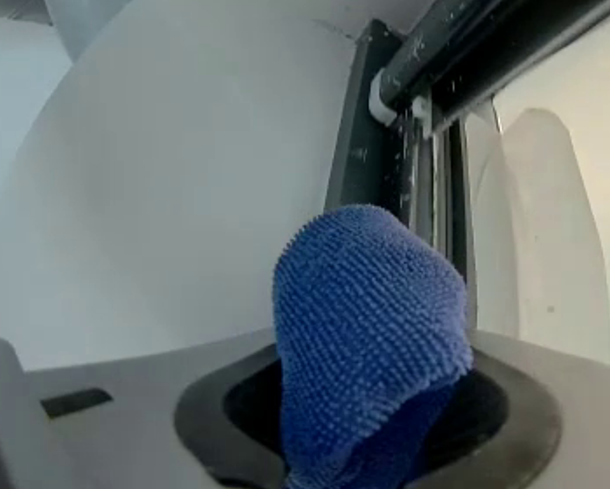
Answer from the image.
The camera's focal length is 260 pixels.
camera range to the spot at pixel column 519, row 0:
57mm.
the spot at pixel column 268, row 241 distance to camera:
183mm.
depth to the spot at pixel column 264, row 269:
179mm.
